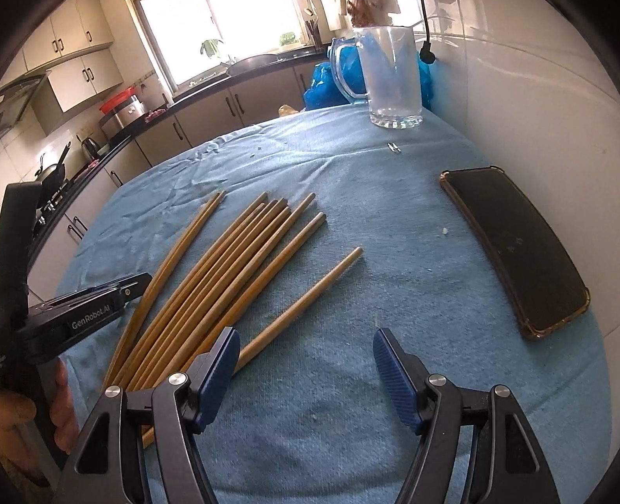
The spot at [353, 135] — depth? 28.3cm
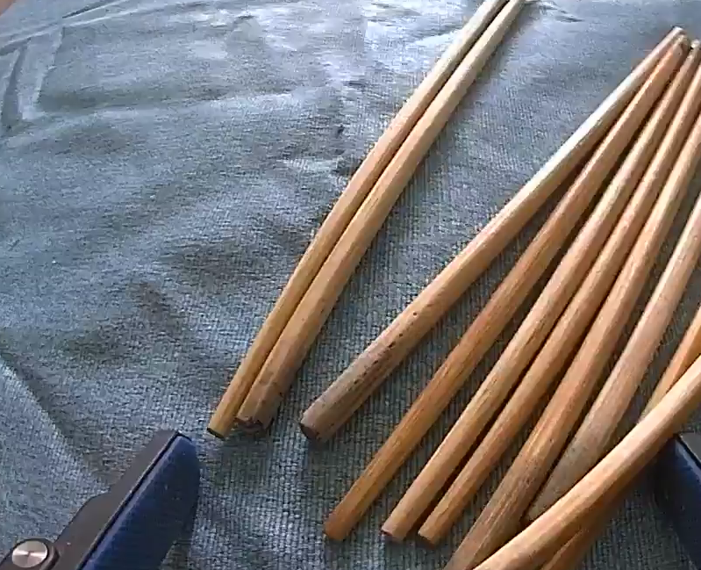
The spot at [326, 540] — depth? 10.4cm
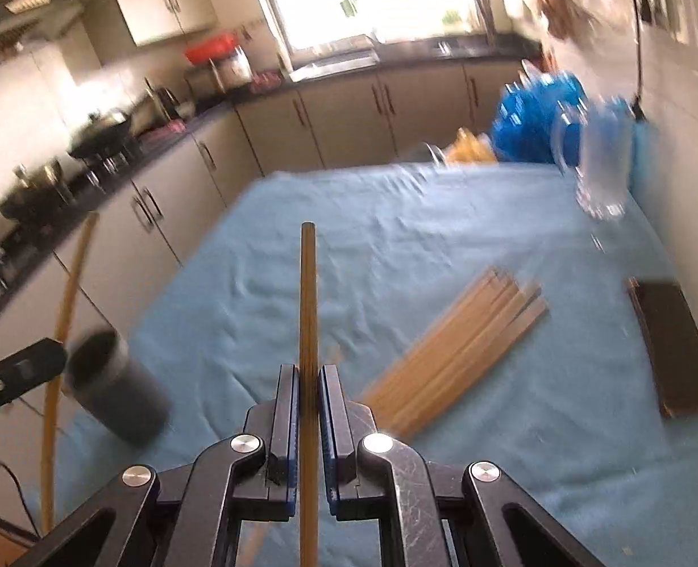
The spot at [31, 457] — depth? 59.7cm
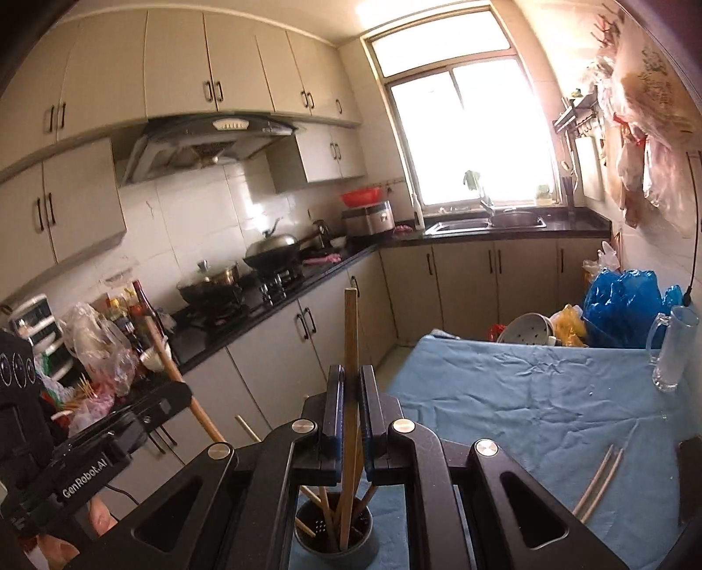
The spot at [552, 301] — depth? 117.0cm
